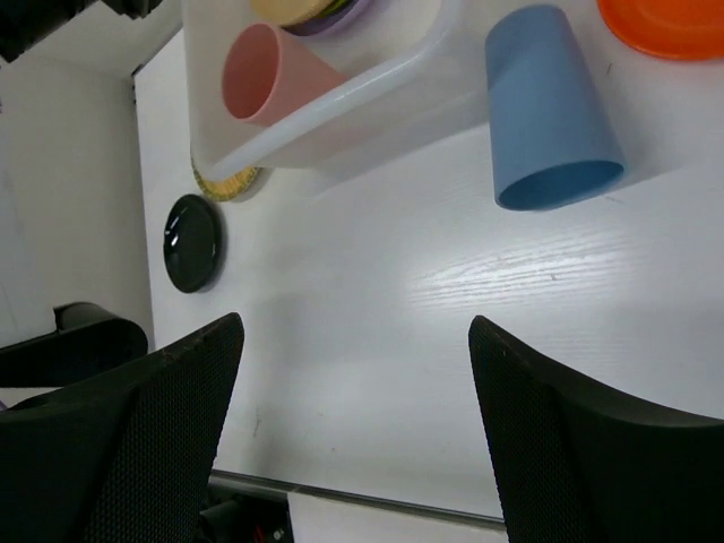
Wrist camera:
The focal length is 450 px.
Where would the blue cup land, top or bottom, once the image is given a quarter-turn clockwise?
Bottom.
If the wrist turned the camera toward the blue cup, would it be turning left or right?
Right.
